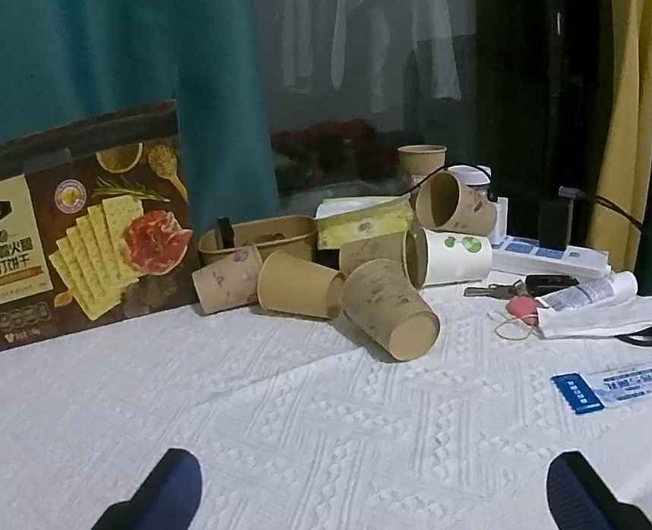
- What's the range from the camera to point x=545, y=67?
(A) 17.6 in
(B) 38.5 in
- B
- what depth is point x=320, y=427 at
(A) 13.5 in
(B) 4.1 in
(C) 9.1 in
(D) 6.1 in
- A
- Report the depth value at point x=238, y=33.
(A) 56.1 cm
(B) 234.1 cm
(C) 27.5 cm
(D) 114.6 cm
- A
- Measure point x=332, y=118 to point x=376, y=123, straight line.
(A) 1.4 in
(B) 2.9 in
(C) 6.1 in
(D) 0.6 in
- C
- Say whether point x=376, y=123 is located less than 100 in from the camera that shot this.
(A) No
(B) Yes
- B
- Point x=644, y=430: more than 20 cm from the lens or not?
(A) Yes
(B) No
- A
